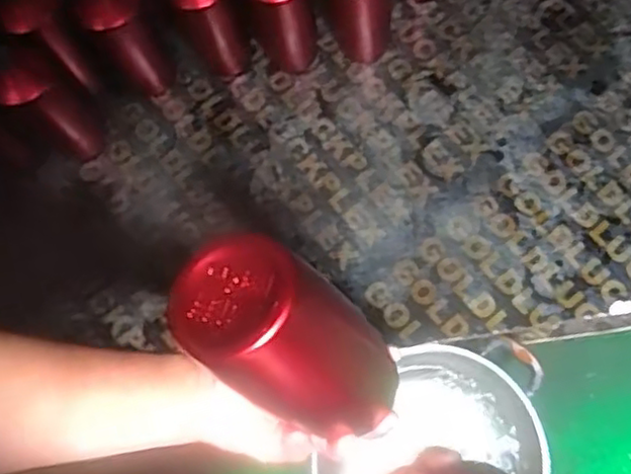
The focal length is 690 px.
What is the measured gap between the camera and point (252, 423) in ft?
1.57

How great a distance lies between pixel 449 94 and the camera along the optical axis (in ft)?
3.23

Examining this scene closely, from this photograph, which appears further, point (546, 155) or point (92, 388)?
point (546, 155)

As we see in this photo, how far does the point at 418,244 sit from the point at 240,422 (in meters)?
0.51

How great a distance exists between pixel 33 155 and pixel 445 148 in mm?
584

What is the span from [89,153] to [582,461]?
93.7 cm

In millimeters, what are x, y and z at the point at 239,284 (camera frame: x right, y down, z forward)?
(-39, 25, 367)

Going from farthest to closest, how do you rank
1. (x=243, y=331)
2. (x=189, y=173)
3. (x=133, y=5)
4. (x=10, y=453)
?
(x=189, y=173) → (x=133, y=5) → (x=10, y=453) → (x=243, y=331)

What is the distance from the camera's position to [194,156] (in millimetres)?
1004

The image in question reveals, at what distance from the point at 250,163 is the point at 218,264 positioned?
0.63 meters

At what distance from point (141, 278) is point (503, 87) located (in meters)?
0.57

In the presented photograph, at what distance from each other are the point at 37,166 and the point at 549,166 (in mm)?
724

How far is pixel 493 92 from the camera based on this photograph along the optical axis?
98.2 cm

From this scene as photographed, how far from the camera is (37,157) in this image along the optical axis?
1.04 m

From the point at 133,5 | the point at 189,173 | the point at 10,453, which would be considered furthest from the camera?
the point at 189,173

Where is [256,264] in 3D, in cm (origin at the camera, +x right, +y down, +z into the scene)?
(-3.1, 1.5, 37.0)

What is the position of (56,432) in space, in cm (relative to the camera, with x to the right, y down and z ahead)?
(-14.8, 11.3, 41.0)

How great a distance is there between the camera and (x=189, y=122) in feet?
3.35

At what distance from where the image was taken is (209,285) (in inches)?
14.61

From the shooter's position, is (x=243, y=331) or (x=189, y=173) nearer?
(x=243, y=331)

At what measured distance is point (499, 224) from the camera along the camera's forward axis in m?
0.93

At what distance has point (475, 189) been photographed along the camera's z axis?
0.94 meters

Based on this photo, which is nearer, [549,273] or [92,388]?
[92,388]
